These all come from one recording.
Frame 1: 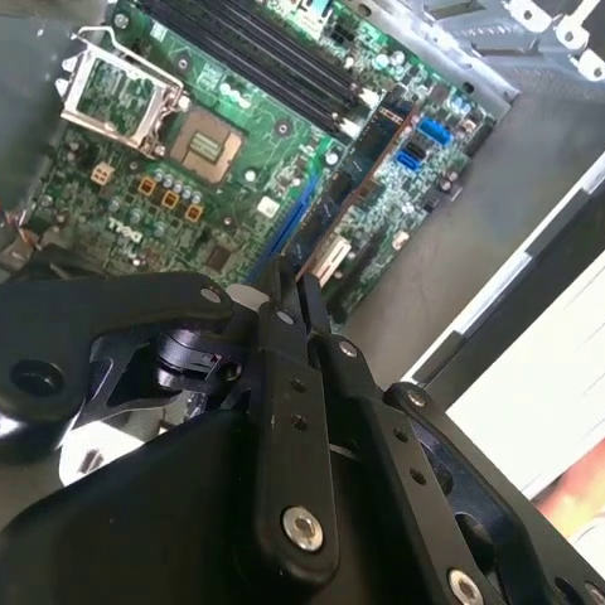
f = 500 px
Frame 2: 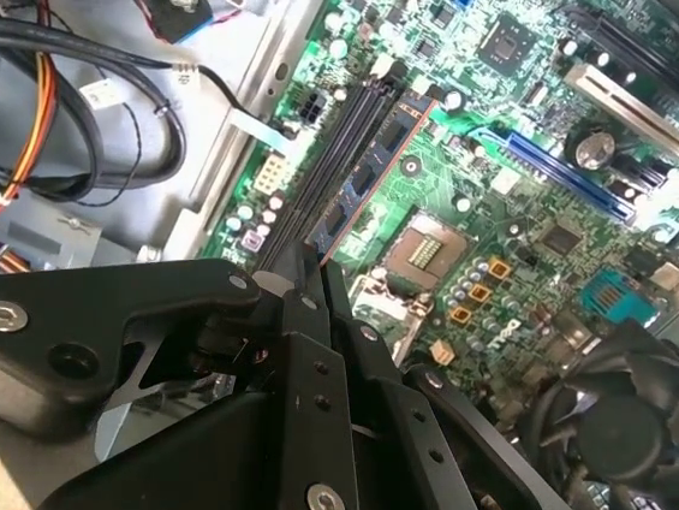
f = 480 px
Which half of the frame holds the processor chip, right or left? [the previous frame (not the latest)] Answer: left
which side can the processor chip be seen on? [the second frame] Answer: right
